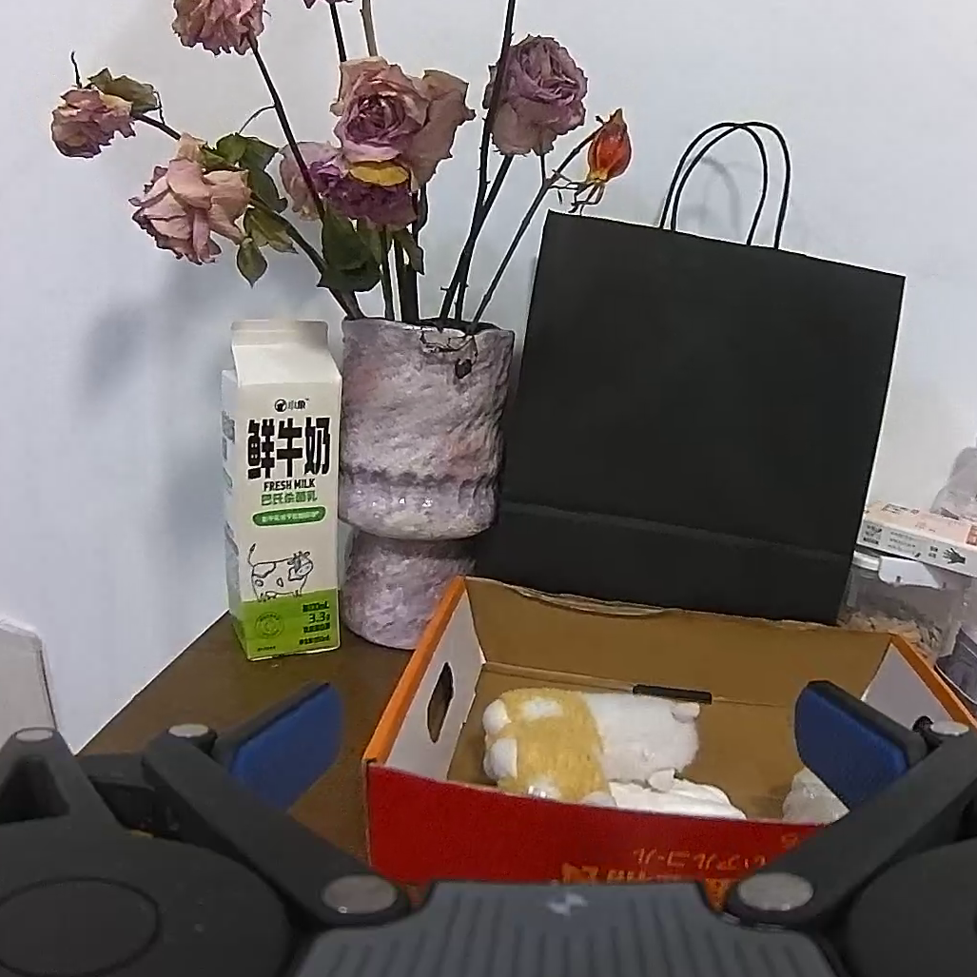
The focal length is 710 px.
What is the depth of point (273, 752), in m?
0.109
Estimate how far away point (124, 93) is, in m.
0.354
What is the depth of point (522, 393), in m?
0.466
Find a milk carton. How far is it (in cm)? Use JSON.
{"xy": [283, 488], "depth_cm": 43.9}
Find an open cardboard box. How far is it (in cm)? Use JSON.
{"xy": [421, 783], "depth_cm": 26.9}
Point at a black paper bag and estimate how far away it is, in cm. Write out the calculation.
Position in the image: (697, 450)
Edge pixels: (654, 606), (731, 243)
Size in the image = √((731 − 654)² + (606 − 243)²) = 371 px
Actual size ≈ 25.4 cm
Depth = focal length × actual size / size in the image = 710 × 25.4 / 371 = 48.6 cm
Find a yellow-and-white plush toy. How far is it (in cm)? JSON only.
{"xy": [583, 735], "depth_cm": 33.5}
